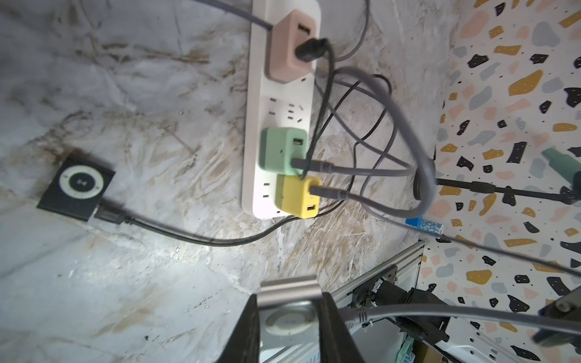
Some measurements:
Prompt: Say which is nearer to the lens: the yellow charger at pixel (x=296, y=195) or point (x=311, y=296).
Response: point (x=311, y=296)

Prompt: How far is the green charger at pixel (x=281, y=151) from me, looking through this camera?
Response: 19 cm

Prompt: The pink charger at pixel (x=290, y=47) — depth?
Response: 17 cm

